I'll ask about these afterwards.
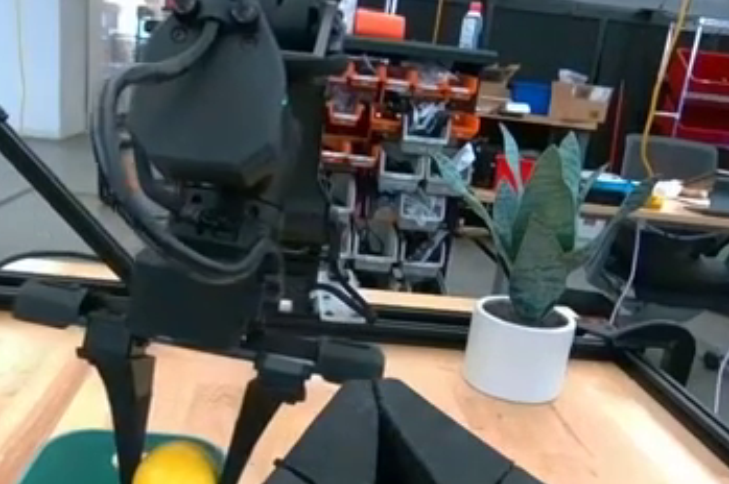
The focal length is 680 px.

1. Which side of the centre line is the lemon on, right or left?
Left
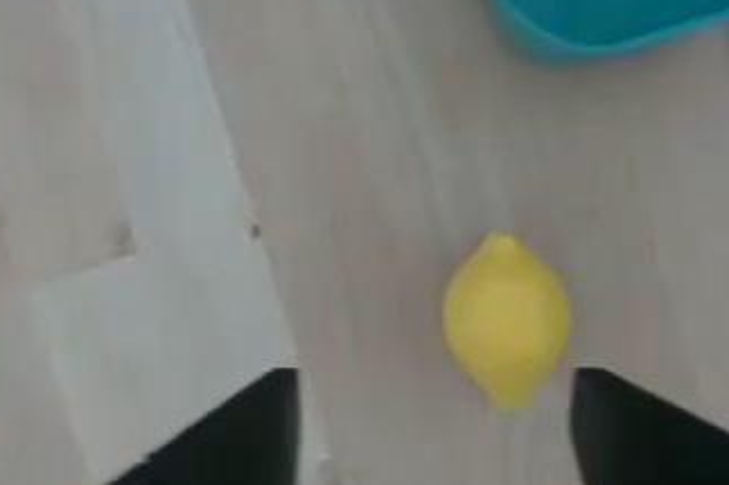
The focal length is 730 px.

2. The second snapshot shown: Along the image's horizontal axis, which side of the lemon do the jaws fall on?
Left
